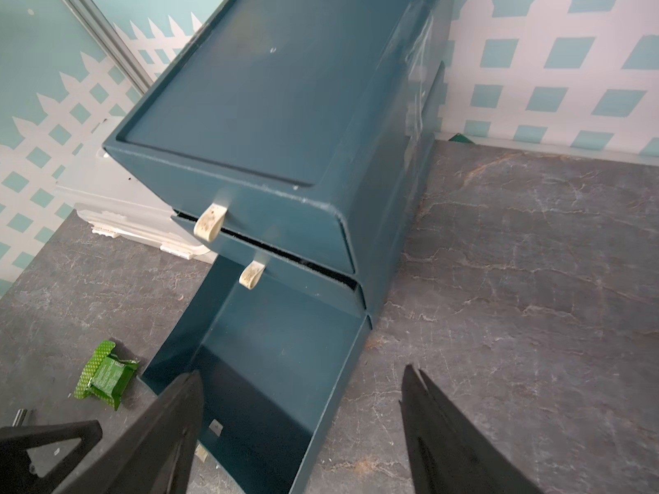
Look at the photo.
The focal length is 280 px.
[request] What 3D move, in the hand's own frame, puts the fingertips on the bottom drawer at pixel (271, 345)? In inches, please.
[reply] left 1.3 in / down 6.3 in / forward 6.9 in
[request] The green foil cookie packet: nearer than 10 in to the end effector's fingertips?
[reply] no
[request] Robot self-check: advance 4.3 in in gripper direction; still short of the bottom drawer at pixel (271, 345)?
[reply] yes
